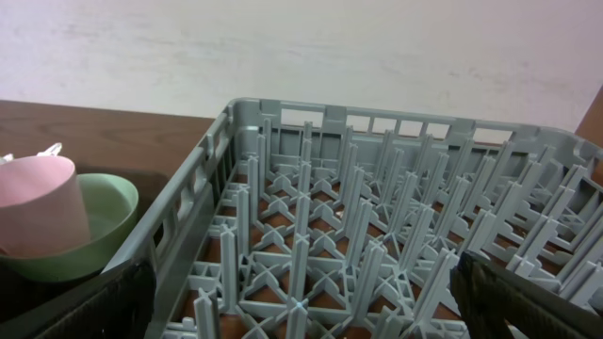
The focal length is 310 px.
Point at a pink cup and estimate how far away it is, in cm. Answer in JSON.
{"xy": [44, 230], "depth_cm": 24.2}
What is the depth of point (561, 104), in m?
0.57
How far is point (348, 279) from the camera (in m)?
0.29
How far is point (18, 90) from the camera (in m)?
0.61
